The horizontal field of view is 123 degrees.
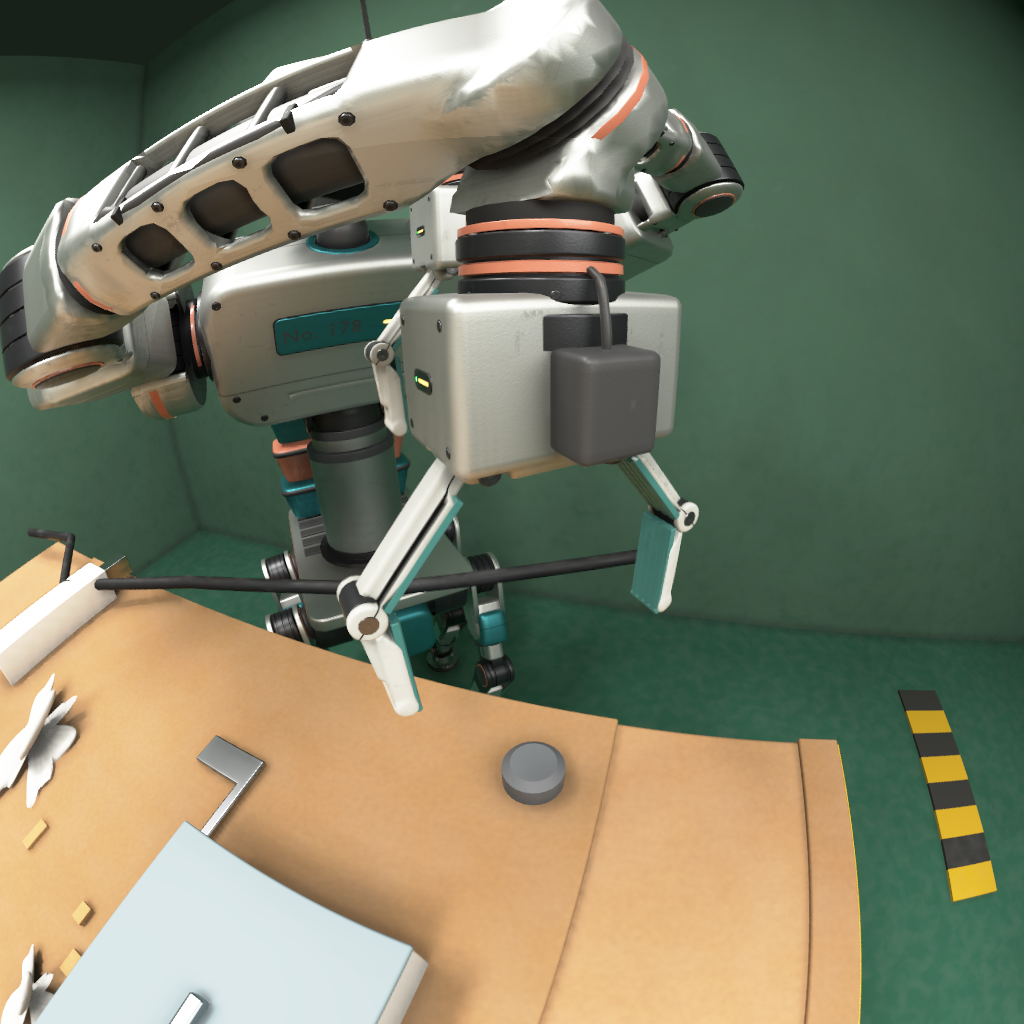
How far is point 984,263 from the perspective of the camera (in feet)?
2.359

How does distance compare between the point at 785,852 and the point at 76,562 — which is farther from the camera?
the point at 76,562

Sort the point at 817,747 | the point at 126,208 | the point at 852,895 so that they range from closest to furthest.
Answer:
the point at 126,208, the point at 852,895, the point at 817,747

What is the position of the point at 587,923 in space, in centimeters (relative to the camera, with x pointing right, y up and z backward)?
(4.5, -24.4, -20.8)

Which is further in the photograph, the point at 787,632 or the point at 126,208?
the point at 787,632

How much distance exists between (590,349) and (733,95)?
129.7cm

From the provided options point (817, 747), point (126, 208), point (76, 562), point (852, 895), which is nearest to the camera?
point (126, 208)

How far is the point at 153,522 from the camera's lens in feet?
6.077

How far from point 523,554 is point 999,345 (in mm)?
1695

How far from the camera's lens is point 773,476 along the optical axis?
122.3 centimetres

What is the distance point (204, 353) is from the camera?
0.505 meters

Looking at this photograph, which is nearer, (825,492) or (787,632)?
(825,492)

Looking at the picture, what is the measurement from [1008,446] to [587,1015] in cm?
173.3

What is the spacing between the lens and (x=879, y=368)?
984 mm

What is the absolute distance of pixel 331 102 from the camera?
107 mm

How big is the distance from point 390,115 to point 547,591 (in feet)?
5.210

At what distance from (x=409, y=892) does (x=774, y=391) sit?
1.303 meters

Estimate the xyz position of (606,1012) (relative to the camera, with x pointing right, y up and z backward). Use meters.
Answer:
(0.051, -0.272, -0.154)

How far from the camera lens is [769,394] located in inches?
44.42

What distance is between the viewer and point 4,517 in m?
1.085

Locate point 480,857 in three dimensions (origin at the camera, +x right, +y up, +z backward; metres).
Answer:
(-0.020, -0.219, -0.248)

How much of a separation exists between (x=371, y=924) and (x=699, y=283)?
4.323 ft

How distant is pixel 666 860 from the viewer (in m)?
0.241
